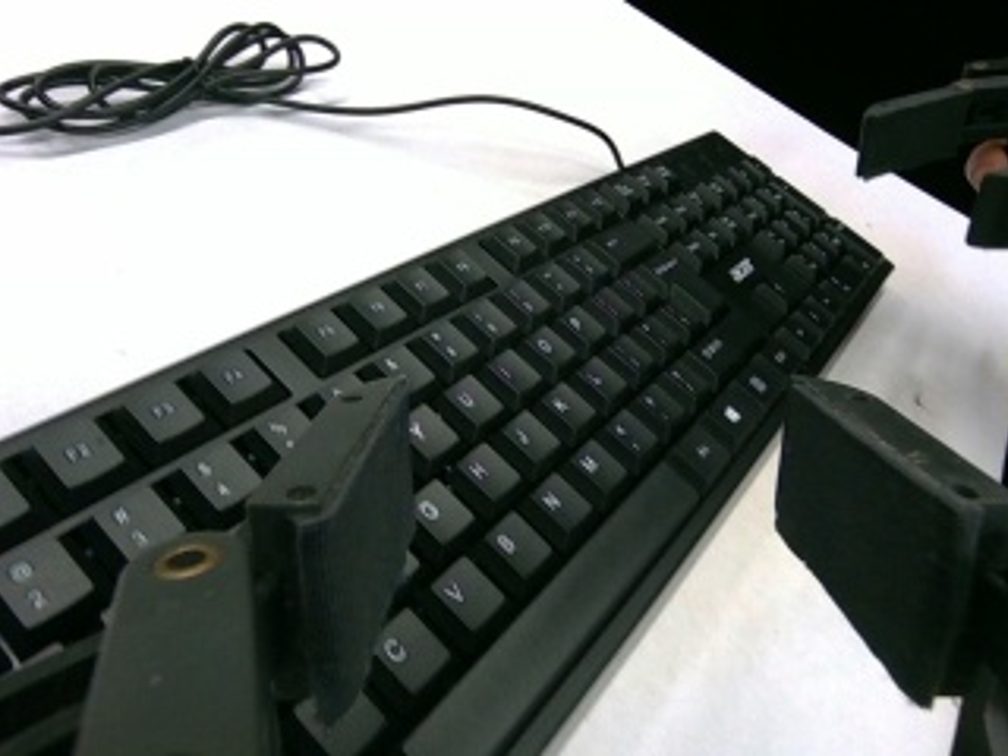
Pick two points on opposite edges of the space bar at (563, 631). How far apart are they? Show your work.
Physical size ~ 1.7 cm
Opposite edges: (531, 602), (584, 651)
Size in pixels = sqrt((584 - 531)**2 + (651 - 602)**2) = 72 px
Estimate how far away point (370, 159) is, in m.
0.293
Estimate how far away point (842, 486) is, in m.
0.086
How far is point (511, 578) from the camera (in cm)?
16.7
